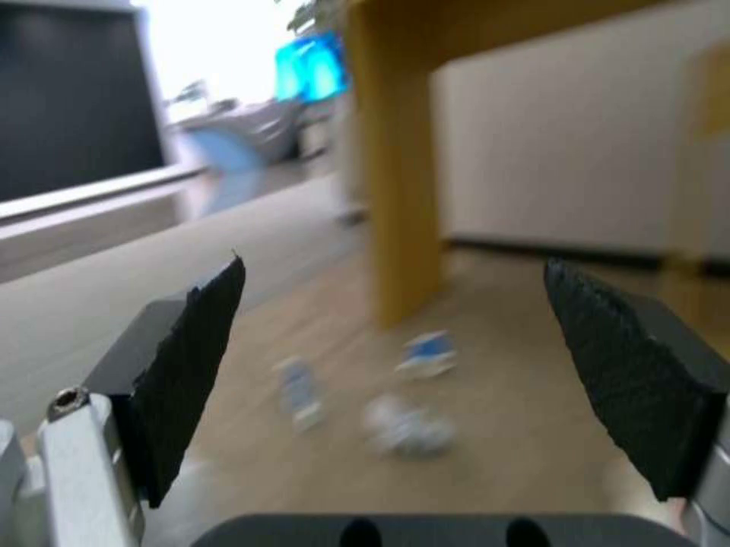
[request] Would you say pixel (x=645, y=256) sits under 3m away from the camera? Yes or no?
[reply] Yes
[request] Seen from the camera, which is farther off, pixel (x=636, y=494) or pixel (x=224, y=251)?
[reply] Pixel (x=224, y=251)
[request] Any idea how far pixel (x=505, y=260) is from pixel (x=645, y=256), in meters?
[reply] Around 0.433m
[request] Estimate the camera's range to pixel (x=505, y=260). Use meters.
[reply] Around 1.408m
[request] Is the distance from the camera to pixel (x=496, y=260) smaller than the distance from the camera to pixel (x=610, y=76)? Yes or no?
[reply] No
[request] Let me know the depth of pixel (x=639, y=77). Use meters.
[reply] Around 1.067m
